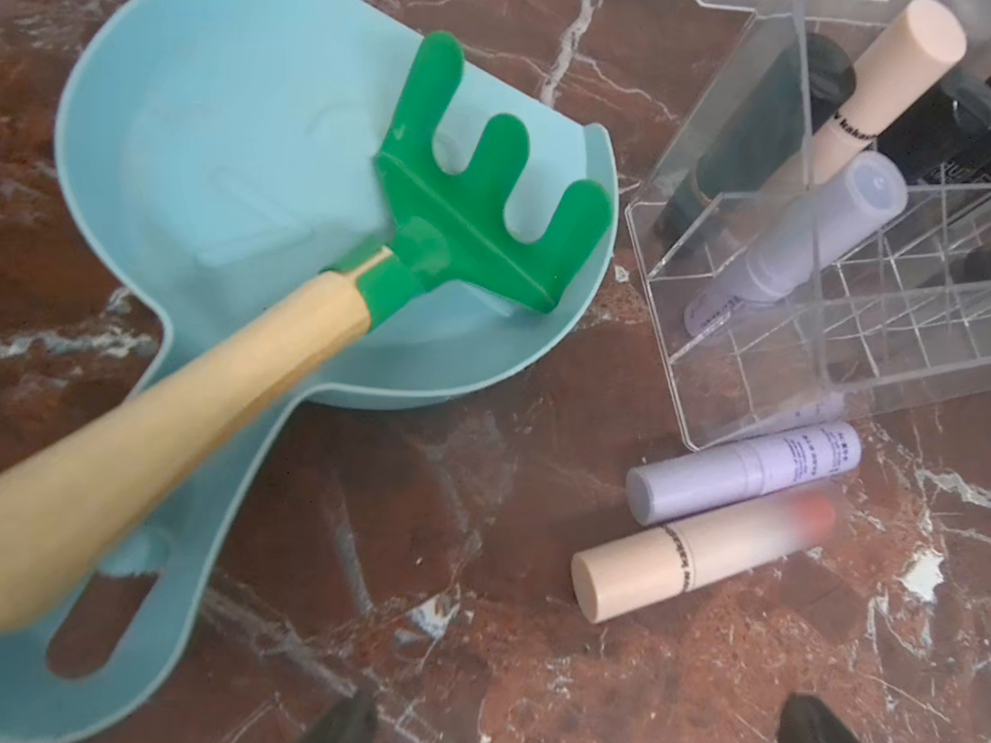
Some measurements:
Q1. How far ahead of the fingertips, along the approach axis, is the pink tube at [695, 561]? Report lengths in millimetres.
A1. 71 millimeters.

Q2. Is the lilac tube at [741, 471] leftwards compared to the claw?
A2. No.

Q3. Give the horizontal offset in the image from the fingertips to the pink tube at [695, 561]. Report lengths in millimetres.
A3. Right by 35 millimeters.

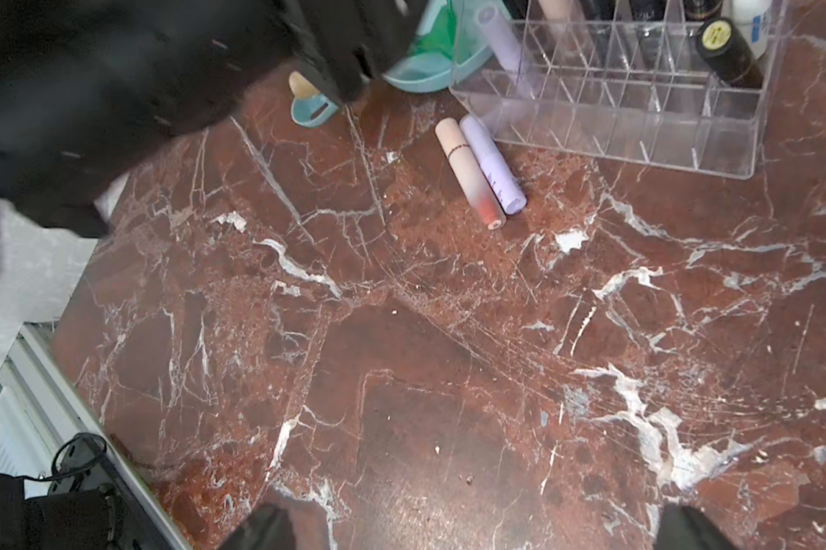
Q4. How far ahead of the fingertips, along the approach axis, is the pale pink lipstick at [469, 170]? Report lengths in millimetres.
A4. 280 millimeters.

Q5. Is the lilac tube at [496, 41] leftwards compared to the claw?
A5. No.

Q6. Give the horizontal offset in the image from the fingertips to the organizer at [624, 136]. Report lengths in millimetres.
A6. Right by 98 millimeters.

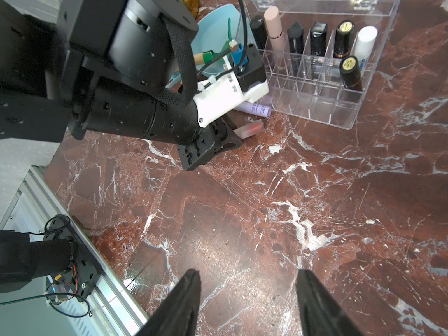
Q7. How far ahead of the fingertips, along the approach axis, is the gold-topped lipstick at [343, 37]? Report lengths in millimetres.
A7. 197 millimeters.

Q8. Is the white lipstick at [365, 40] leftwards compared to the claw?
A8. No.

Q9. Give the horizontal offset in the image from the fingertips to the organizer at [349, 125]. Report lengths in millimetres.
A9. Right by 143 millimeters.

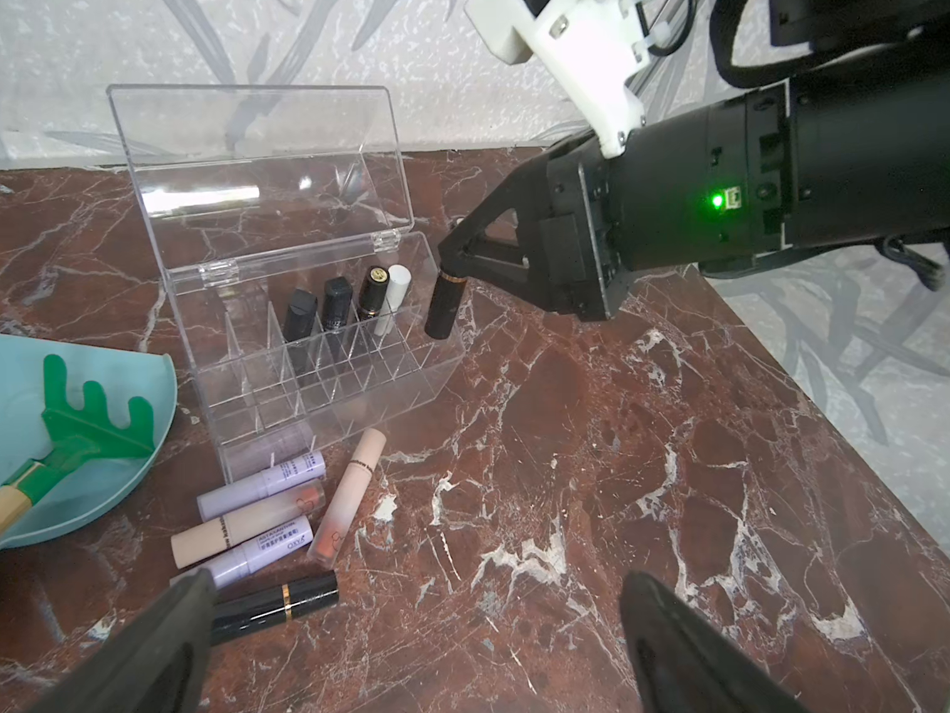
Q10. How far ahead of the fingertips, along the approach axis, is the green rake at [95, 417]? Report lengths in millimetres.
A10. 158 millimeters.

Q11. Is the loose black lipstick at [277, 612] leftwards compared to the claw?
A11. Yes.

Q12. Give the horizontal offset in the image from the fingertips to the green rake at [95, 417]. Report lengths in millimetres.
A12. Left by 200 millimeters.

